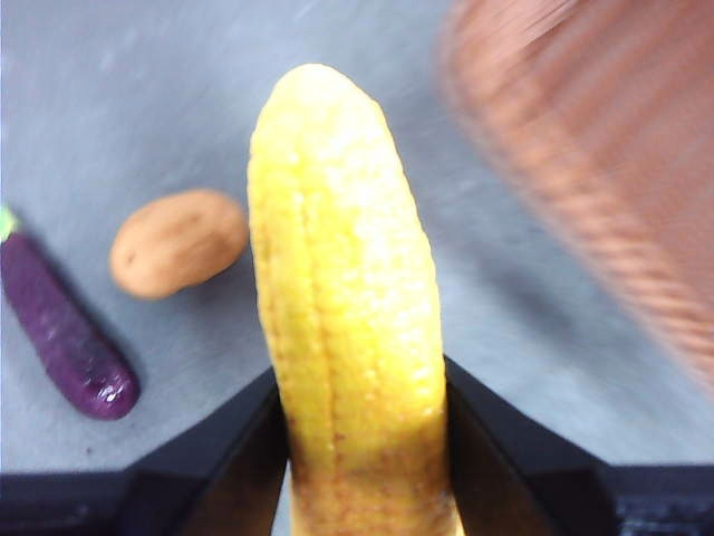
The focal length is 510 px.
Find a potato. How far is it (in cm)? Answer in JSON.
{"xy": [184, 237], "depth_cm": 33.1}
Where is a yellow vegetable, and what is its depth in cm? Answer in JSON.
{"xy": [348, 295], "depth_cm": 10.8}
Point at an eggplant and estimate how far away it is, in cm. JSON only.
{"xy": [83, 362], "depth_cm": 30.5}
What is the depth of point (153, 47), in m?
0.46
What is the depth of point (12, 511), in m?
0.07
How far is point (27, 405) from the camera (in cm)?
32.7
